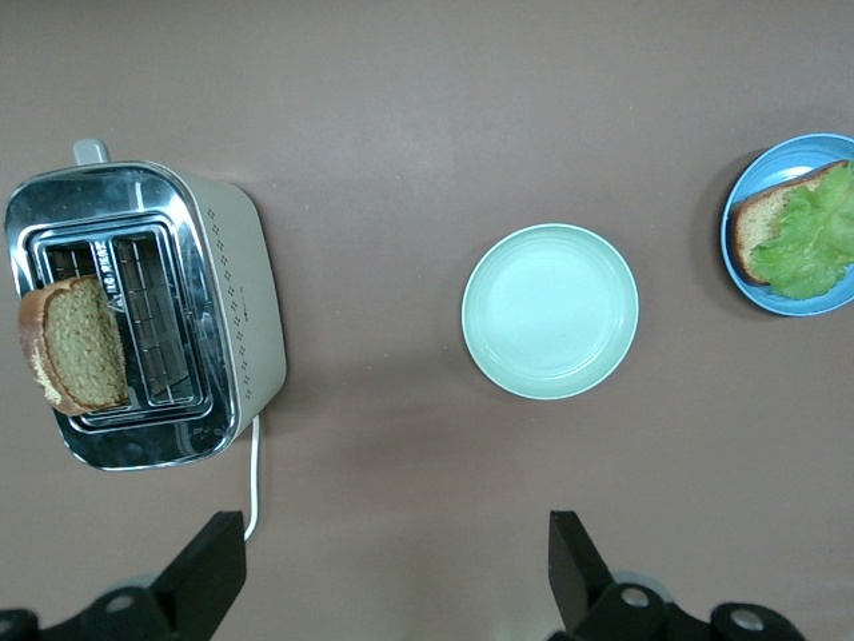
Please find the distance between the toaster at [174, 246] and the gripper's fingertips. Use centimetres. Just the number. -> 32.8
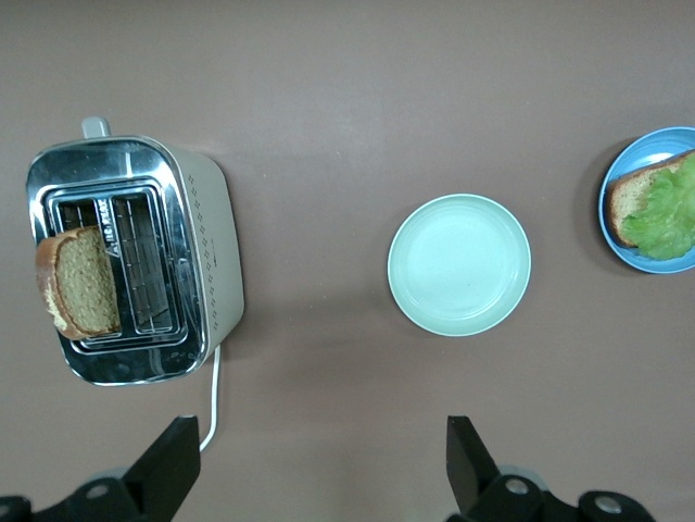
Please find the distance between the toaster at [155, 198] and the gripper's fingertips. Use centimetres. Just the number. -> 32.4
